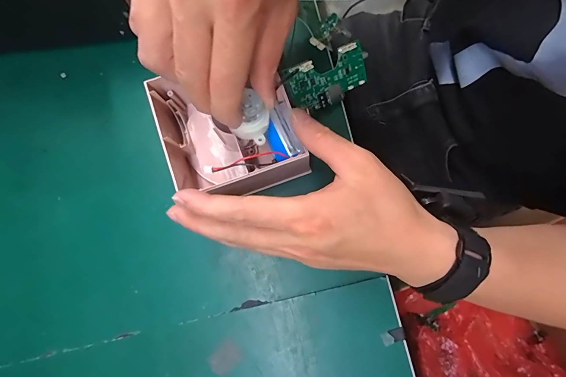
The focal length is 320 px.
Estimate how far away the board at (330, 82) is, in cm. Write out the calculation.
Endpoints: (288, 96), (365, 63)
True span ~ 7.2 cm
Span in the image = sqrt((365 - 288)**2 + (96 - 63)**2) = 84 px
Depth = focal length * true span / span in the image = 320 * 7.2 / 84 = 27.4 cm
